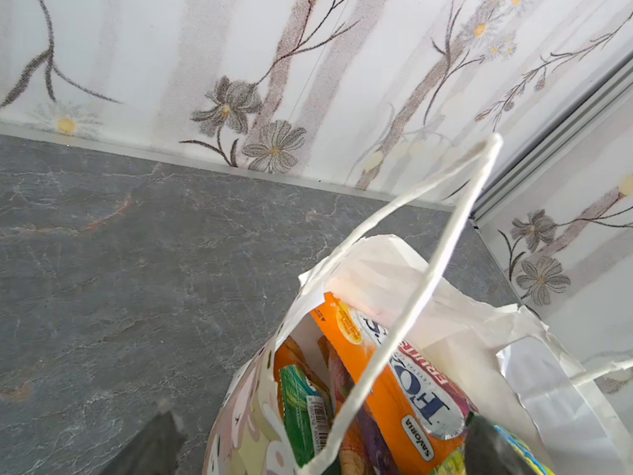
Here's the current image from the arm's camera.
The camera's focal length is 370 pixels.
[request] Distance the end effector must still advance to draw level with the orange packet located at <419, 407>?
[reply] 3.7in
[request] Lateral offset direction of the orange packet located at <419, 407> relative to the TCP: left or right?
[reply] Right
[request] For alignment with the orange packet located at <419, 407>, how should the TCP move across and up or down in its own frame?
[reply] 2.4in to the right, 4.3in down
